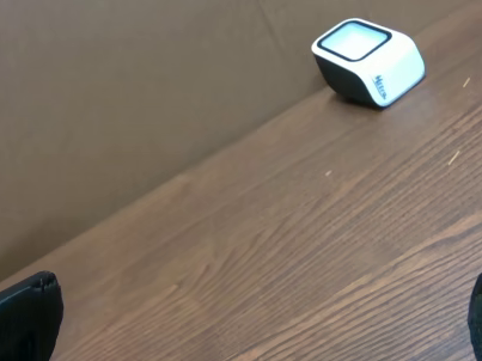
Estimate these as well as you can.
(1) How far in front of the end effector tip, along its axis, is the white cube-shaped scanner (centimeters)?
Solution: 40.7 cm
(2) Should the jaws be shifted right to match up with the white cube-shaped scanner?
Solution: Yes
